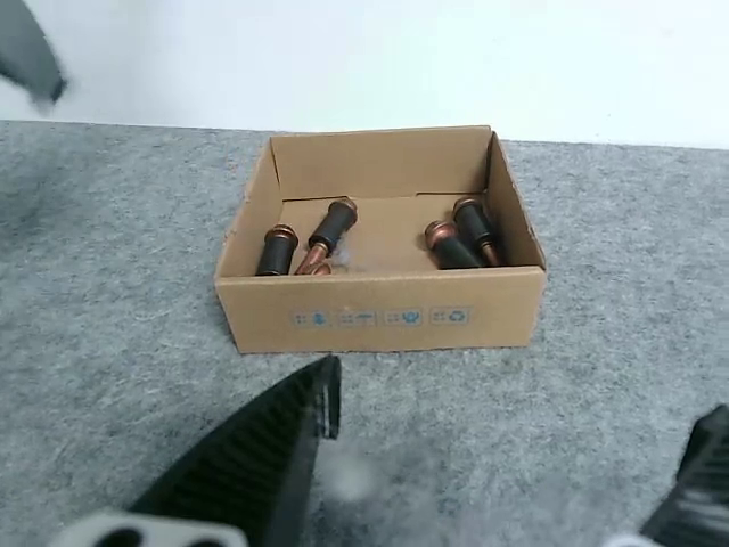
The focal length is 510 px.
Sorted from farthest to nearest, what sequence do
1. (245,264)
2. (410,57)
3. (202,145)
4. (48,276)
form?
(202,145) → (410,57) → (48,276) → (245,264)

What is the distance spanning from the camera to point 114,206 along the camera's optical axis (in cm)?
38.3

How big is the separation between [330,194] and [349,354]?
0.148 meters

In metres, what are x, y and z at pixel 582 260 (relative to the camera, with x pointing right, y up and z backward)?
(0.126, 0.008, -0.316)

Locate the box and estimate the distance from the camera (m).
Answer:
(376, 313), 0.248 m

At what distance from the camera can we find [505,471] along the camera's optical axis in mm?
214

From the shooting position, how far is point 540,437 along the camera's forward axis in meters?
0.226

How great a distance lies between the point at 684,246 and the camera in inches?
12.71

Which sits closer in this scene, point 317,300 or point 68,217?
point 317,300

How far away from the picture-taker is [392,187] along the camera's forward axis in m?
0.370

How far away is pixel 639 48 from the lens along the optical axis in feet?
1.250

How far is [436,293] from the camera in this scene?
23.9 cm

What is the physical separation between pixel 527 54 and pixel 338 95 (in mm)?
158

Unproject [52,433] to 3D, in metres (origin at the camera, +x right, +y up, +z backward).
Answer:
(-0.149, -0.073, -0.237)

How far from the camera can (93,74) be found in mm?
473

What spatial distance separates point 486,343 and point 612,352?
6.3 cm

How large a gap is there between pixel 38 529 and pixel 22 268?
19.0 cm

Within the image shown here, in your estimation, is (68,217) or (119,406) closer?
(119,406)
